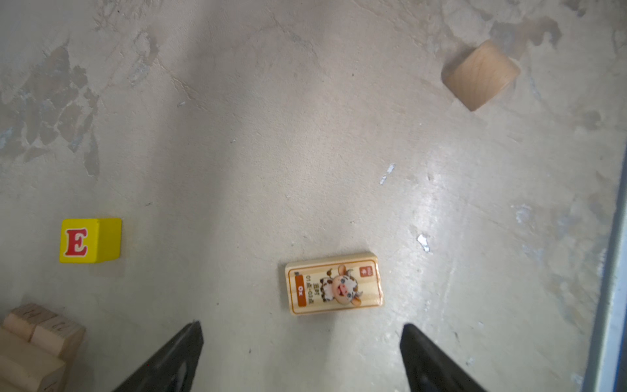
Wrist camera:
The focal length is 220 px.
Question: How far is the flat ox-picture block at 333,285 displaced sideways from the gripper fingers? Give it in centimetres.
Answer: Right by 2.2 centimetres.

Question: The flat ox-picture block at 333,285: still ahead of the fingertips after they advance 6.8 centimetres in the direction they face? Answer yes or no.
Answer: No.

